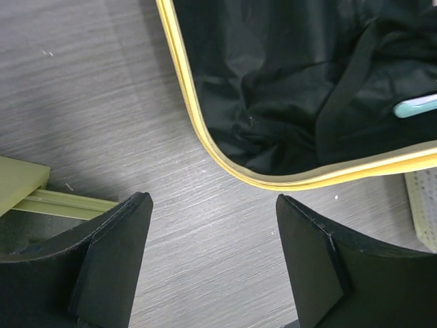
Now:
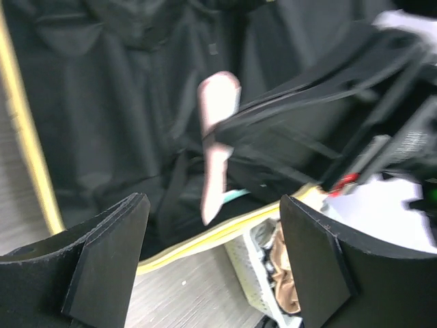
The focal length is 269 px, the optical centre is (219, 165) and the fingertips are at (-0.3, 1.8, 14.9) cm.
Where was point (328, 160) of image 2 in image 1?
out of view
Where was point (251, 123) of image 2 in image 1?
out of view
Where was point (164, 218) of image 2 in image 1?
[326, 124]
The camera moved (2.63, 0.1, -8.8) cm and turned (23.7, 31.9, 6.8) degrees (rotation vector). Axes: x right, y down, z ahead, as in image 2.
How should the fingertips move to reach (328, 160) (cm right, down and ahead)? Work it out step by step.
Same point in image 1: out of view, so can't triangulate
Depth by eye ≈ 16.8 cm
Right of the camera = (x - centre x) * depth / focal length = (328 - 219) * 16.8 / 269 = 6.8 cm
Down from the camera = (y - centre y) * depth / focal length = (160 - 165) * 16.8 / 269 = -0.3 cm
From the fingertips = (right, down, depth) - fingertips = (6.8, -0.3, 16.8) - (-0.3, 1.8, 14.9) = (7.1, -2.1, 1.9) cm
Between the fingers? no
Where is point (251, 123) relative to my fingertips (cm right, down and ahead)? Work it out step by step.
Same point in image 1: out of view, so can't triangulate
Depth by eye ≈ 14.7 cm
Right of the camera = (x - centre x) * depth / focal length = (251 - 219) * 14.7 / 269 = 1.7 cm
Down from the camera = (y - centre y) * depth / focal length = (123 - 165) * 14.7 / 269 = -2.3 cm
From the fingertips = (right, down, depth) - fingertips = (1.7, -2.3, 14.7) - (-0.3, 1.8, 14.9) = (2.0, -4.1, -0.2) cm
Between the fingers? no
